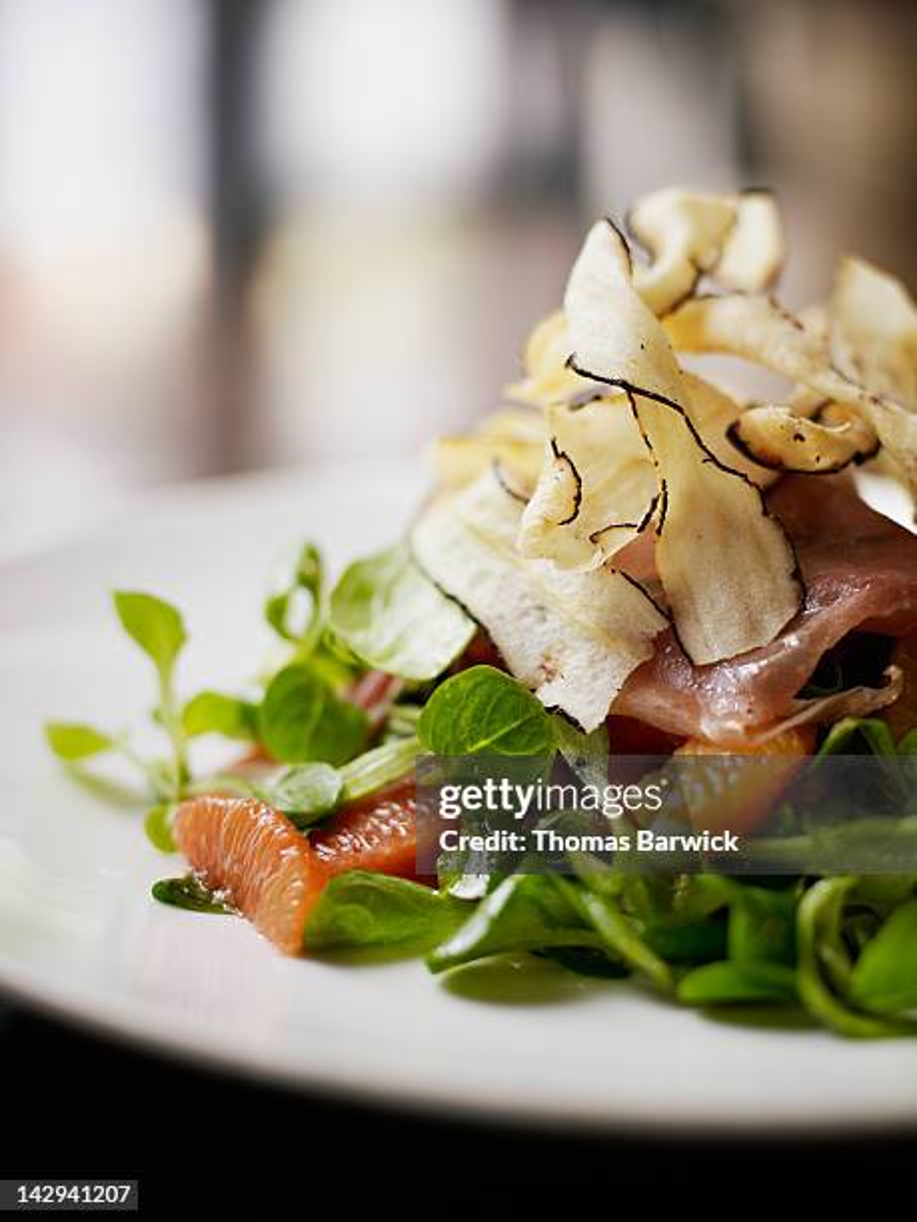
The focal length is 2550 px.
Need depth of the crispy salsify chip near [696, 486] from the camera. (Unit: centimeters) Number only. 43.8
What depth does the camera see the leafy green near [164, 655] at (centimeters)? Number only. 51.3
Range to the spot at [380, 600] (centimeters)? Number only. 49.4
